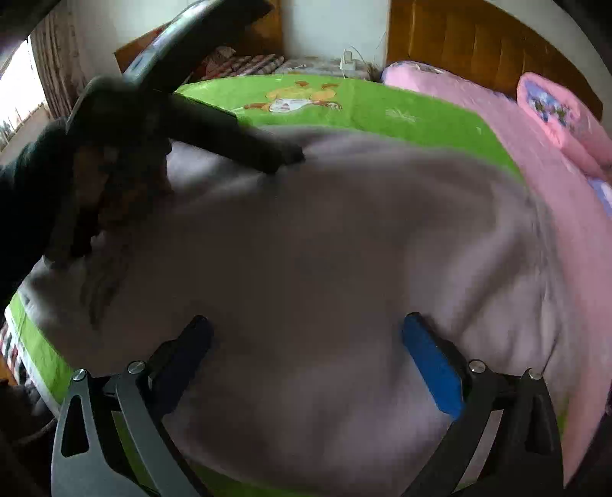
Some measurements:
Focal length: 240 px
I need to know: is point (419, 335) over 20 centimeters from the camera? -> no
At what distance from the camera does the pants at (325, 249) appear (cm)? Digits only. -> 13.3
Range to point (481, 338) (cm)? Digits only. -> 10.4
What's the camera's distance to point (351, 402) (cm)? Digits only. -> 9.6
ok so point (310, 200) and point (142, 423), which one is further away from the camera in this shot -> point (310, 200)
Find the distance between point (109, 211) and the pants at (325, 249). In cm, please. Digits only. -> 14.3
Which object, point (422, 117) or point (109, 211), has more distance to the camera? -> point (422, 117)
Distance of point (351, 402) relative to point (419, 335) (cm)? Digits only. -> 4.5
